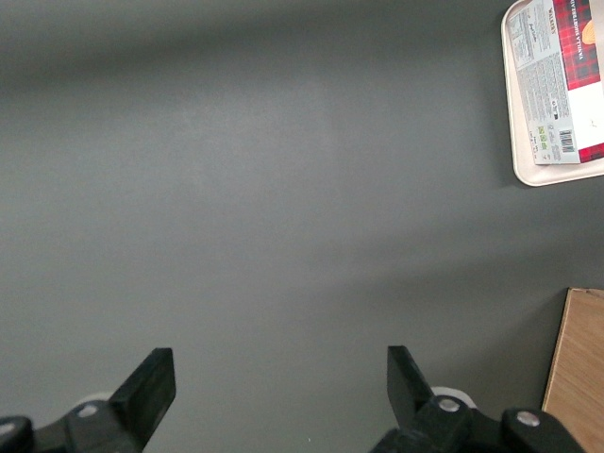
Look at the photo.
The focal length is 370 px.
the spot at pixel 312,99 observed depth	53 centimetres
Distance (the spot at pixel 324,38, the spot at pixel 193,322)	47 centimetres
camera-to-spot at pixel 277,357 distance	59 centimetres
depth reading for the spot at pixel 193,322	59 centimetres
